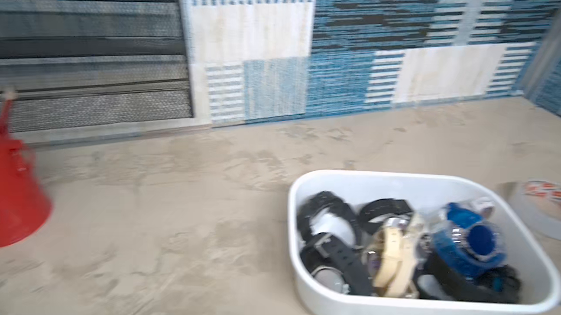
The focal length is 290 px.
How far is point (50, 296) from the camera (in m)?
0.30
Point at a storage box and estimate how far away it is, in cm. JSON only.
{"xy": [428, 191], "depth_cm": 36.9}
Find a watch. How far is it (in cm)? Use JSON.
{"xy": [324, 252], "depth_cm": 26.6}
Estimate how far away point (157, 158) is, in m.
0.48
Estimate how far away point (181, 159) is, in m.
0.48
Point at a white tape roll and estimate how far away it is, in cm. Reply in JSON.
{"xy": [555, 212], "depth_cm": 41.4}
